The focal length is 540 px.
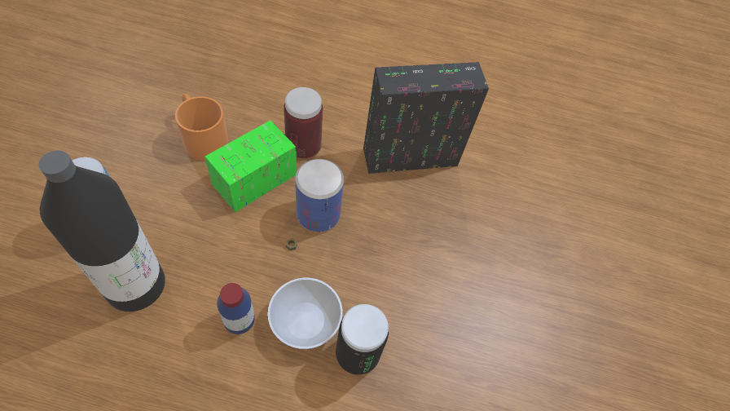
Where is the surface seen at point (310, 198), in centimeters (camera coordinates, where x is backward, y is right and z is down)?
(-80.9, -8.1, -1.0)

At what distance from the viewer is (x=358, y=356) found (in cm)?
70.3

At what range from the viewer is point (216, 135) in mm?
913

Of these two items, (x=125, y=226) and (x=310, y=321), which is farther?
(x=310, y=321)

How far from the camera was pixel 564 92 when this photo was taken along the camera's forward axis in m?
1.12

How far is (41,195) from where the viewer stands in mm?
886

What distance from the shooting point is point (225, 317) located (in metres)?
0.74

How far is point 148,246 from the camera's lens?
74.5cm

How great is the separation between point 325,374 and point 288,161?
0.35 meters

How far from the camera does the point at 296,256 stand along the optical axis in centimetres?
87.1

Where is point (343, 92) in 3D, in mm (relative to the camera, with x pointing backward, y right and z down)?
(-1067, -42, -222)

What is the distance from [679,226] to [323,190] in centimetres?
64.8

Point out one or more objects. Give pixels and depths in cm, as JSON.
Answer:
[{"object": "mug", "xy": [200, 119], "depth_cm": 96.8}, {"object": "bowl", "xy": [305, 313], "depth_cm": 81.8}, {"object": "box", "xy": [422, 115], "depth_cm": 85.4}, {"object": "jar", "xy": [304, 121], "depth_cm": 88.5}]

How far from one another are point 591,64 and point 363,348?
0.85m

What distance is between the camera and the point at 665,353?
0.84 metres

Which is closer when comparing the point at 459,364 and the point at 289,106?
the point at 459,364

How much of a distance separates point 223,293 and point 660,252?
733 mm

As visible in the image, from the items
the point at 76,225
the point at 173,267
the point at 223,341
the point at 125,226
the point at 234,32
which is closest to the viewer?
the point at 76,225
